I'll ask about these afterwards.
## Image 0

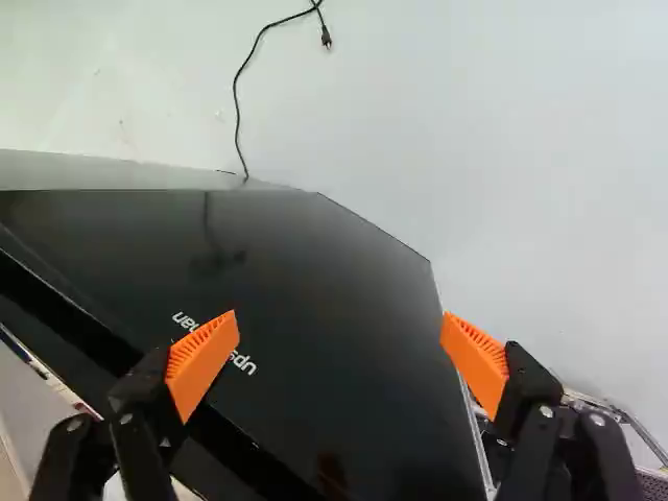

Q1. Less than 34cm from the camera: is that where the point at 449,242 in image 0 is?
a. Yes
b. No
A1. b

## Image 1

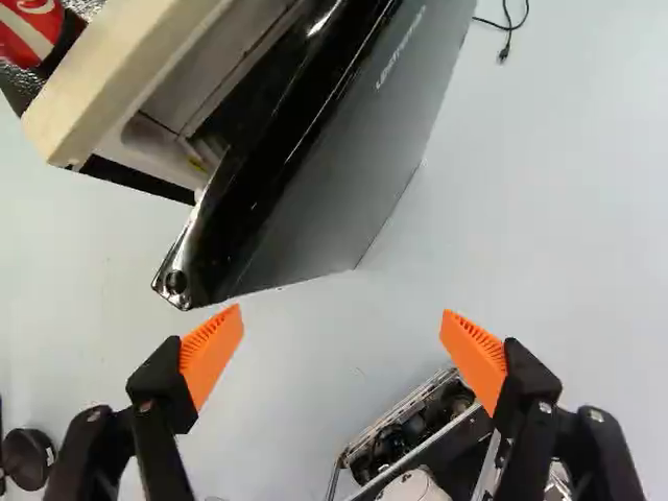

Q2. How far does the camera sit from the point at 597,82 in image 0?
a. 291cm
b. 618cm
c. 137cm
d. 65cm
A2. d

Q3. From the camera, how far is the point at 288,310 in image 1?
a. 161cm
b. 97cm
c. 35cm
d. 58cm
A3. b

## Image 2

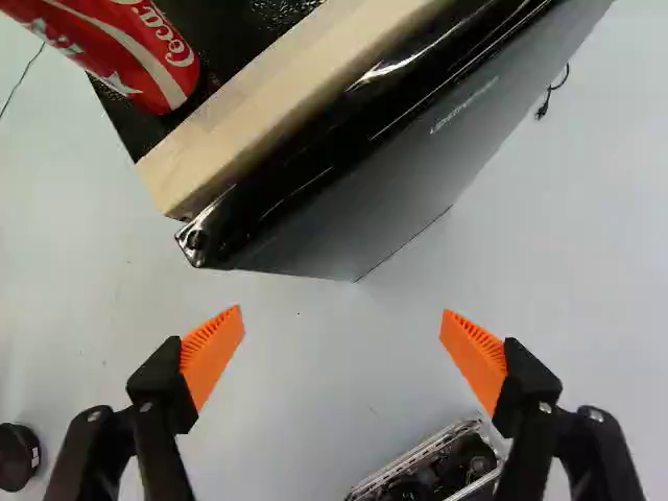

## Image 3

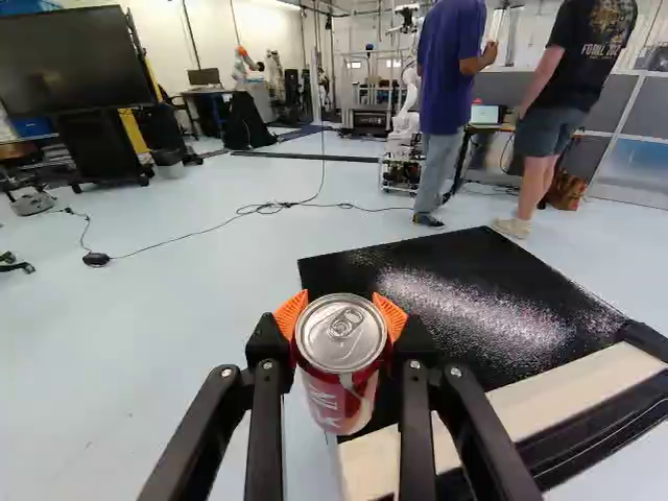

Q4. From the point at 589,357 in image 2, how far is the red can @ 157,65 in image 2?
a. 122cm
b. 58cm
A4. a

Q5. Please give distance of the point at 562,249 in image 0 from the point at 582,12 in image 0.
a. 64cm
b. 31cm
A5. a

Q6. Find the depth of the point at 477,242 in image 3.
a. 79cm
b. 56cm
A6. b

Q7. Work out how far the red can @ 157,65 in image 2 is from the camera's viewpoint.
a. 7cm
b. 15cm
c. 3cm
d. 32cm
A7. b

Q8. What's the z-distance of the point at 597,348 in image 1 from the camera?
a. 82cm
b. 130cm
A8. a

